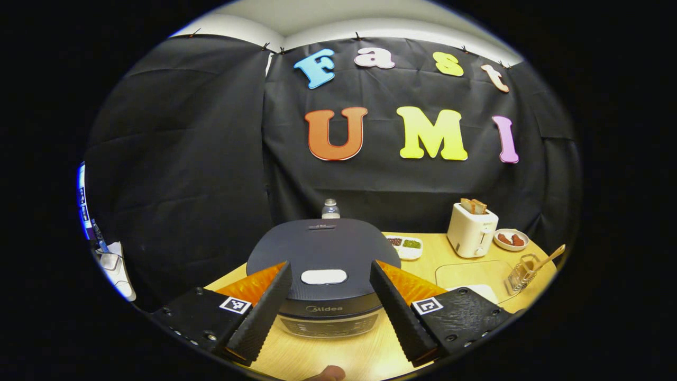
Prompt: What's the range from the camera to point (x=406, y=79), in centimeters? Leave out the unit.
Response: 63.9

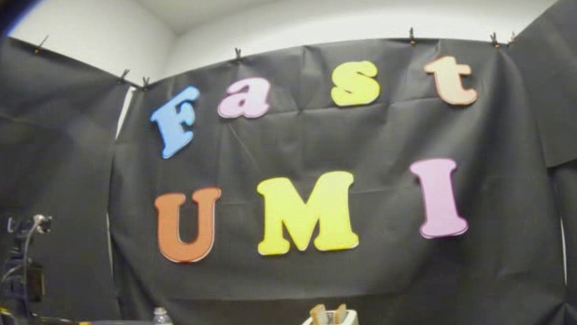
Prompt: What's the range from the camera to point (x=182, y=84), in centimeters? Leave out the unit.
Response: 141.7

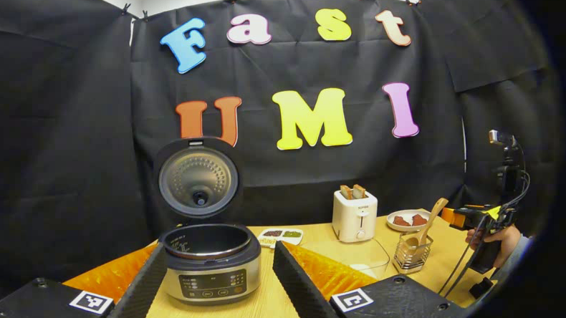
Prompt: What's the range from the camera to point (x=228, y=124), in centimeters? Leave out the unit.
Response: 99.5

